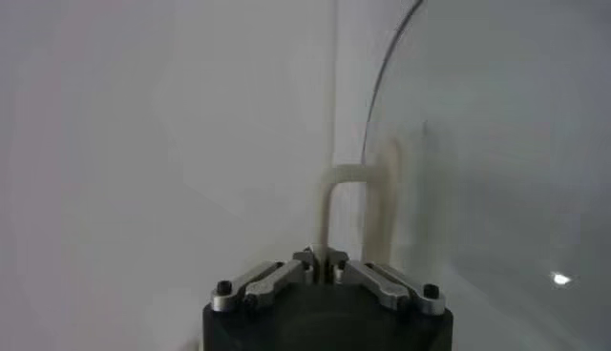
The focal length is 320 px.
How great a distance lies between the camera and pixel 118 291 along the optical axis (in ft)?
1.660

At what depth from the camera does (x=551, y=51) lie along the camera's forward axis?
0.119m

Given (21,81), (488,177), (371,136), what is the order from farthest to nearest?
(21,81) → (371,136) → (488,177)

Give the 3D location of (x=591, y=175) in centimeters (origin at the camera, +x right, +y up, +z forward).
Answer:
(9.8, 0.1, 10.7)

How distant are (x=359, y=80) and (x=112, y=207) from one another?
1.302 ft

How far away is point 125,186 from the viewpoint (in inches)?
17.99

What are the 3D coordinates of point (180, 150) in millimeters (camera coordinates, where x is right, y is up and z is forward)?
(-182, 39, 453)

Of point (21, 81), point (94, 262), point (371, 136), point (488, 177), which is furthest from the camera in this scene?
point (94, 262)

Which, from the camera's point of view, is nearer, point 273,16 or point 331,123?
point 273,16

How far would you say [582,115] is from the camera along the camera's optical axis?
0.109 m

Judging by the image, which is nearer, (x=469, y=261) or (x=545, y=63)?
(x=545, y=63)

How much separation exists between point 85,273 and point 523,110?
0.595m

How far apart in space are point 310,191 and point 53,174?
1.208 ft

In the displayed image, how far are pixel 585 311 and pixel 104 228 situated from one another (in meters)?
0.543

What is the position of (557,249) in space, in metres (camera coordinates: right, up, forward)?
(0.098, -0.028, 0.121)

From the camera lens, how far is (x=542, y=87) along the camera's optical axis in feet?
0.406

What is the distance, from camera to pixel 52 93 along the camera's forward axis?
1.333ft

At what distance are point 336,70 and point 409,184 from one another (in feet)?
0.778

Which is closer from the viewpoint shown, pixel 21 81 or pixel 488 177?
pixel 488 177

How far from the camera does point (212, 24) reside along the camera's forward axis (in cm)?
41.0

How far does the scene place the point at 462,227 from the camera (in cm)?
17.7

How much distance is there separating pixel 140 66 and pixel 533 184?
1.474 feet

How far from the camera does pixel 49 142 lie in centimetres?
42.3
